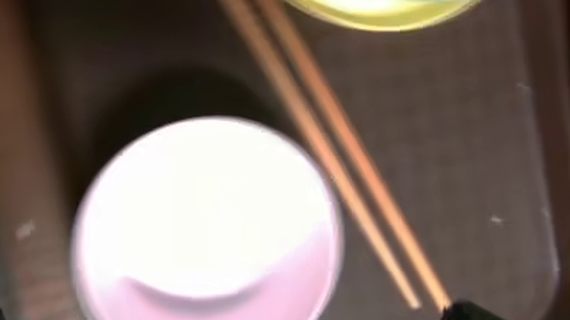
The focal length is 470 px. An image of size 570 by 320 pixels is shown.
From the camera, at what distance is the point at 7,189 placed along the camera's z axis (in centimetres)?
22.4

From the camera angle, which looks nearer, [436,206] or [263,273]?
[263,273]

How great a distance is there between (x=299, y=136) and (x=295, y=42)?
5.2cm

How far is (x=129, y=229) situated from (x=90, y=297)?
0.153 ft

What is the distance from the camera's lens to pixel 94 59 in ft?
0.767

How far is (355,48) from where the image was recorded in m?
0.277

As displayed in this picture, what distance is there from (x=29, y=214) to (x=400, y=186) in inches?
8.22

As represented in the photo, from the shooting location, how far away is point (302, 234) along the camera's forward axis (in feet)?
0.784

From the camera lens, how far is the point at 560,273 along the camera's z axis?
32.2cm

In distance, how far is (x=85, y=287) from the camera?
0.625ft

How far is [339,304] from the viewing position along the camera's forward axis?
11.02 inches

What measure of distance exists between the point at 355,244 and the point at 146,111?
0.465ft

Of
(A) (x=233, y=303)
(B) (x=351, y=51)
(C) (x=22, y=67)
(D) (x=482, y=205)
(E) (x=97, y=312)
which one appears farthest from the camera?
(D) (x=482, y=205)

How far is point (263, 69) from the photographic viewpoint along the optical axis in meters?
0.261

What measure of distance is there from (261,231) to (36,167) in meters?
0.123

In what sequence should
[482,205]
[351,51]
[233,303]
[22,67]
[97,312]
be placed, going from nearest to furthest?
[97,312]
[22,67]
[233,303]
[351,51]
[482,205]

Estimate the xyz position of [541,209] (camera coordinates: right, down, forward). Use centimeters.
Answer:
(15.9, 3.1, 31.8)

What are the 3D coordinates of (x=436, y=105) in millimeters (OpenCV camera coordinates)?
(89, -32, 294)

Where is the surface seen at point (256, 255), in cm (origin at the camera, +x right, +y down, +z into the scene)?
(-1.6, 5.3, 25.8)

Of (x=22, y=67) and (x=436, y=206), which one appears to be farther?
(x=436, y=206)

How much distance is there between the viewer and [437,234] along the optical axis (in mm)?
297

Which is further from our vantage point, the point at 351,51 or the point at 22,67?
the point at 351,51

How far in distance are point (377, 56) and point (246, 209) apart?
11.7cm
